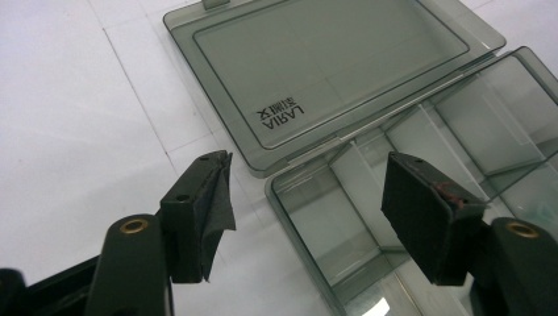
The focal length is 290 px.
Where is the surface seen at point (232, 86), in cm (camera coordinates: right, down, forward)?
(-3.2, -4.8, 19.1)

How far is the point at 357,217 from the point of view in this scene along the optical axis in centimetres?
17.9

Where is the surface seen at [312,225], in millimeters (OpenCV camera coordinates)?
(20, 41, 174)

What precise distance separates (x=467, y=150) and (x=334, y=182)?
102mm

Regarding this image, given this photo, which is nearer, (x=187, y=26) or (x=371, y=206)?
(x=371, y=206)

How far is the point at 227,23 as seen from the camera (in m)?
0.209

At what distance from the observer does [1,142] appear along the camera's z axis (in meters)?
0.166

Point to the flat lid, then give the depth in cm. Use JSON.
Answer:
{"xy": [316, 59], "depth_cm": 21.1}

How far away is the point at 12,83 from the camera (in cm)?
17.7

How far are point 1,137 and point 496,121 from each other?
0.973 ft

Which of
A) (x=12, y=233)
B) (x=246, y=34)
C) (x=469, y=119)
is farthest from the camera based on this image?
(x=246, y=34)

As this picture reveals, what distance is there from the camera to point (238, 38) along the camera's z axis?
206 millimetres

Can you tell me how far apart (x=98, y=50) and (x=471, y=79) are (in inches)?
9.58

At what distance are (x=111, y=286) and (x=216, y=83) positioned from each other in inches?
6.05

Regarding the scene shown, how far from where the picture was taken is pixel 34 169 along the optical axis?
0.164 meters

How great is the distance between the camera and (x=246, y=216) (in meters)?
0.171

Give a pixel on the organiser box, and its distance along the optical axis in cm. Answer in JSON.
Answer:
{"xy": [421, 138], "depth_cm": 16.9}

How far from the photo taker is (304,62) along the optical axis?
20.9 cm

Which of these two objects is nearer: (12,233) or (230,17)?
(12,233)
